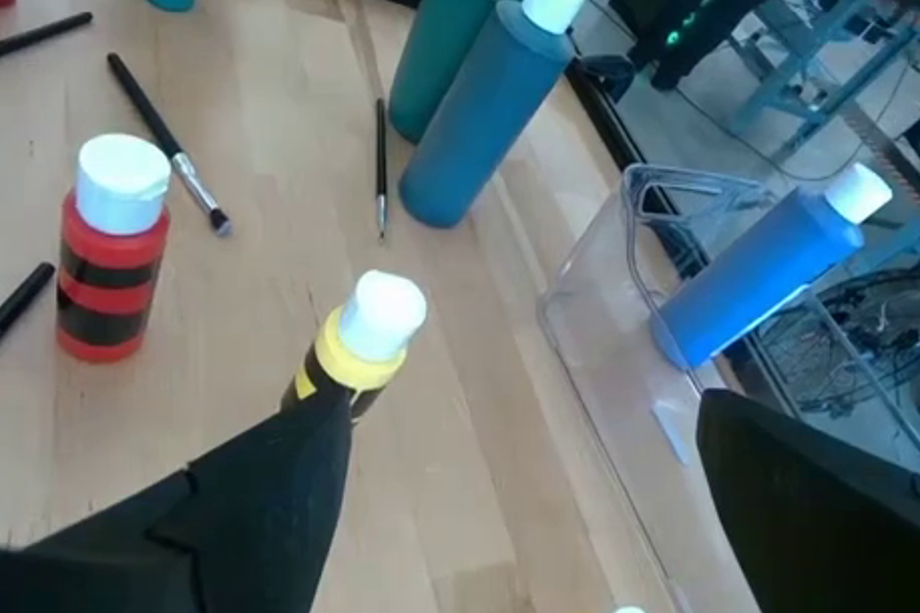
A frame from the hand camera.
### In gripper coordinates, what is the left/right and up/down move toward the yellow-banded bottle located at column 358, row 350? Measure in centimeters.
left: 5.1 centimeters, then down: 4.3 centimeters

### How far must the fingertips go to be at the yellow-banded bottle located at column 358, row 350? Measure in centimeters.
approximately 13.6 centimeters

